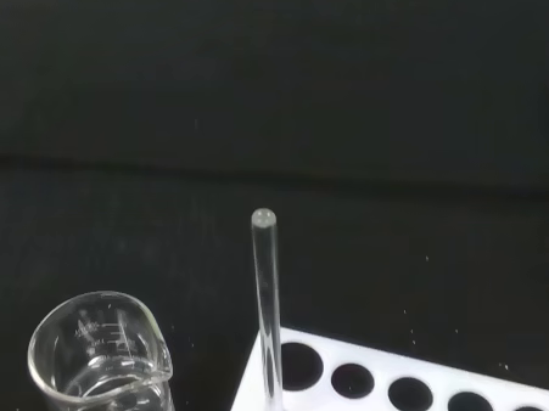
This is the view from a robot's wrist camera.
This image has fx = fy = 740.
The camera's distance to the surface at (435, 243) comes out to 21.6 inches.
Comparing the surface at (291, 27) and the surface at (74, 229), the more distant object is the surface at (291, 27).
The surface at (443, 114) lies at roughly 25.6 inches from the camera.
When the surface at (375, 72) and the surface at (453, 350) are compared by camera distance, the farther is the surface at (375, 72).
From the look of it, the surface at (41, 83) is 27.4 inches from the camera.
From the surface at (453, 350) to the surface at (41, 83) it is 17.6 inches.
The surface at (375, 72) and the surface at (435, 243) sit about 8.3 inches from each other.
